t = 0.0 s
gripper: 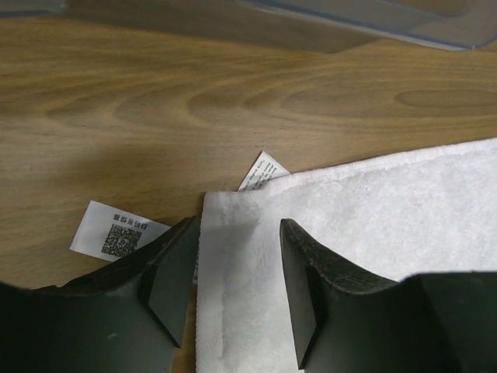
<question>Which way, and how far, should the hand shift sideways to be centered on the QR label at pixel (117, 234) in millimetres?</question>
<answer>Should be 60 millimetres to the left.</answer>
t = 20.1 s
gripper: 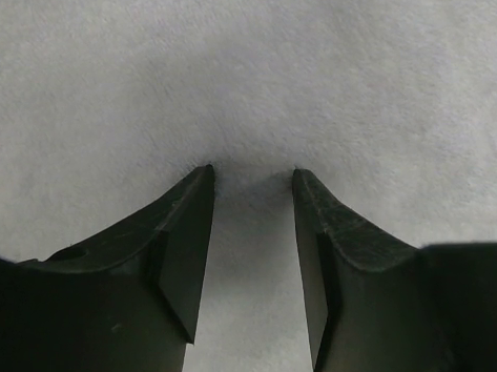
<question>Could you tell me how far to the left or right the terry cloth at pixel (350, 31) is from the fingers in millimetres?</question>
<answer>It comes to 34 millimetres to the right.</answer>
